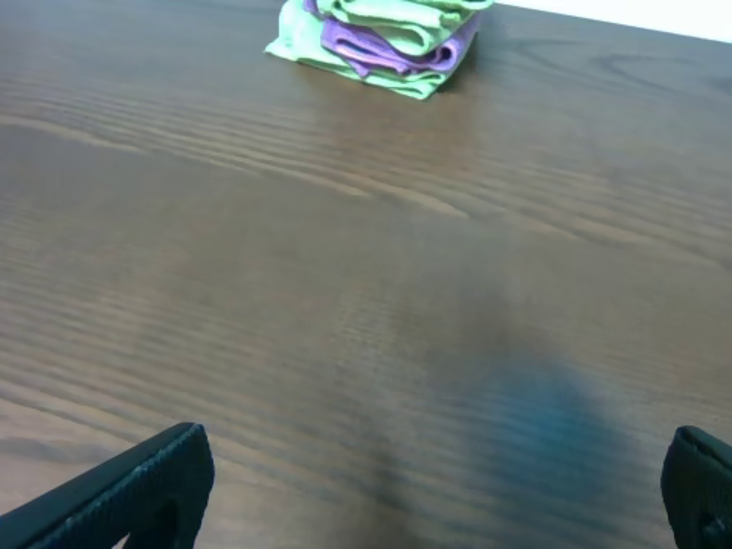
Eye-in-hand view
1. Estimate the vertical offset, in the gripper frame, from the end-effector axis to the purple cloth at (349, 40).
Shift 6.8 cm up.
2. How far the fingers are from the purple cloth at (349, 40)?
Estimated at 35.4 cm.
